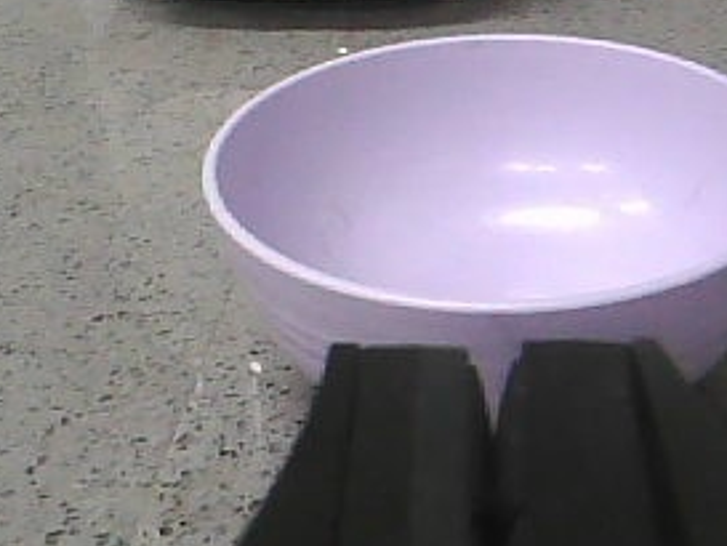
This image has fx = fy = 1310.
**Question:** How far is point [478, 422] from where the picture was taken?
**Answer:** About 100 millimetres.

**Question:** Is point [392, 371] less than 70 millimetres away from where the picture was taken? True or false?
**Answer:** false

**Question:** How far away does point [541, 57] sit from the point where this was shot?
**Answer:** 347 millimetres, roughly.

